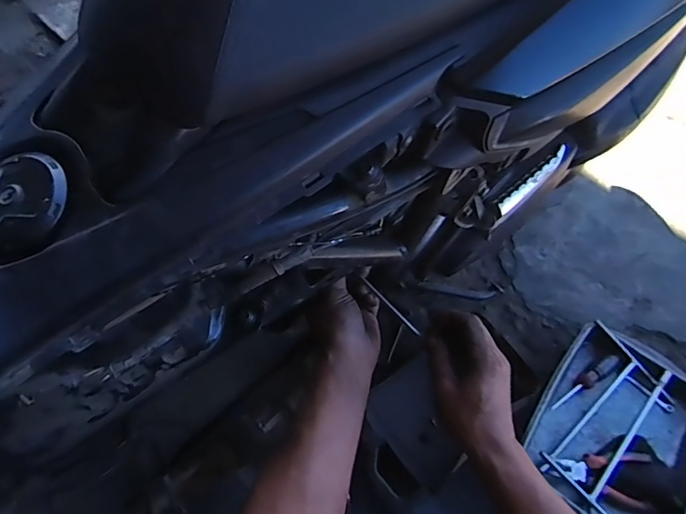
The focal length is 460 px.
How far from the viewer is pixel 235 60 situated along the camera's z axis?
0.285 m

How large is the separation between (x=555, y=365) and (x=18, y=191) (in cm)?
89.5

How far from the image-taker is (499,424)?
43.0cm

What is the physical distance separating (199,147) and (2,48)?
51.01 inches

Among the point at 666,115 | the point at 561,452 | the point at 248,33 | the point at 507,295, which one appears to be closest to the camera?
the point at 248,33

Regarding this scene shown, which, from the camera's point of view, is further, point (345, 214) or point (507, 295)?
point (507, 295)

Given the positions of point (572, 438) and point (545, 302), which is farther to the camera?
point (545, 302)

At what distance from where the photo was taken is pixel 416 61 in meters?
0.345

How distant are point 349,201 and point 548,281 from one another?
29.56 inches

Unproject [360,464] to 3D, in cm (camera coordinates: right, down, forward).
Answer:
(2.4, 30.8, 68.2)

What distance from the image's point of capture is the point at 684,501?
0.741 meters

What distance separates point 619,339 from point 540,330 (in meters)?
0.127

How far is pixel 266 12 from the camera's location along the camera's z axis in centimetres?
28.0

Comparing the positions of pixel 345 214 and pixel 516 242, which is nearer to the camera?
pixel 345 214

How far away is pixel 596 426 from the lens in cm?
82.1

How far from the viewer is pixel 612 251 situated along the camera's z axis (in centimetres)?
104.7

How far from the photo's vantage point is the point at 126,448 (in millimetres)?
512

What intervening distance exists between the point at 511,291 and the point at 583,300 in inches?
5.79

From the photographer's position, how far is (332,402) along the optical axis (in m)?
0.447

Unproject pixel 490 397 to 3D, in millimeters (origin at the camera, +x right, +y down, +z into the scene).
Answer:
(132, 128, 430)

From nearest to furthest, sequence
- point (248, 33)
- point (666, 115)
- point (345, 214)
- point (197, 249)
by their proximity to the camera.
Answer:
point (248, 33), point (197, 249), point (345, 214), point (666, 115)

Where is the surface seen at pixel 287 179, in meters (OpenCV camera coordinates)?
(-0.042, -0.057, 0.333)

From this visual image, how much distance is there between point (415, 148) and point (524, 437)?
0.615 meters
